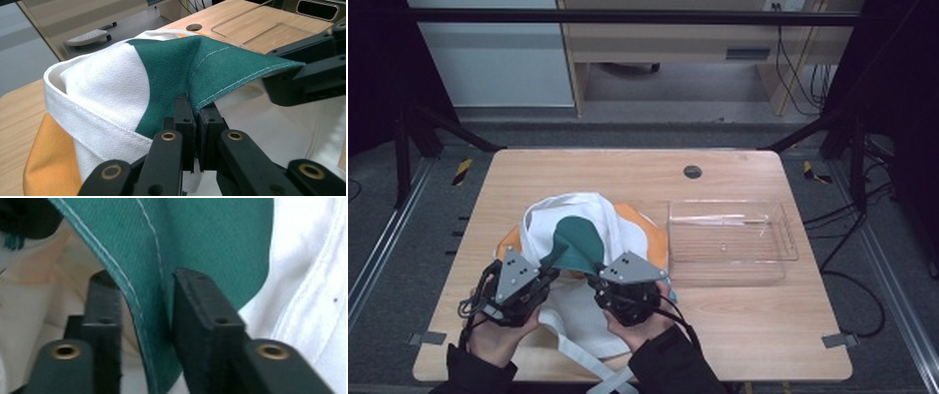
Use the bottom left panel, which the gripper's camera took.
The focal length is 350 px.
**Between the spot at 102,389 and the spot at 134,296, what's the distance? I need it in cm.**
Roughly 2.7 cm in a straight line.

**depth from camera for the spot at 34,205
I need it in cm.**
About 12.2 cm from the camera.

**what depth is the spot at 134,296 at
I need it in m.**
The camera is 0.093 m from the spot at 134,296.

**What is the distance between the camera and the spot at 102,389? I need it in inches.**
Close to 3.0 in.

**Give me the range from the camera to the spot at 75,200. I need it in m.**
About 0.109 m.

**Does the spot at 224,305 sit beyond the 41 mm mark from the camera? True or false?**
True

